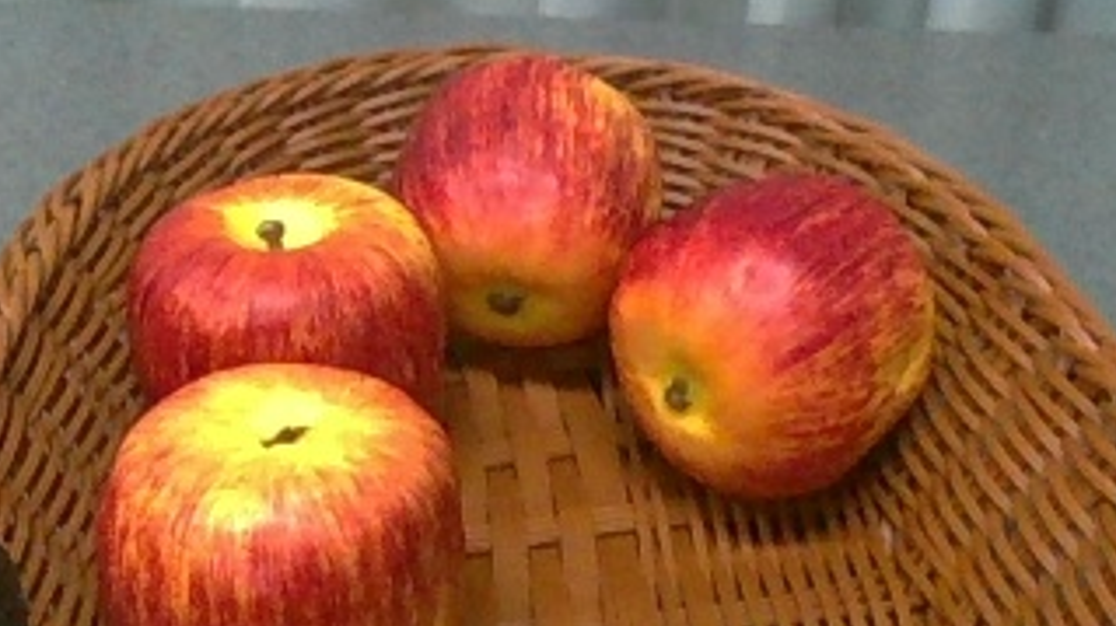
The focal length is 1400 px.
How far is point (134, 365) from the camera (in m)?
0.311
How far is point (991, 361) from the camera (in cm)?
31.1
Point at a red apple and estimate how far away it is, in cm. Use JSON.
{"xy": [526, 173], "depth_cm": 34.1}
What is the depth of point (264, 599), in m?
0.227
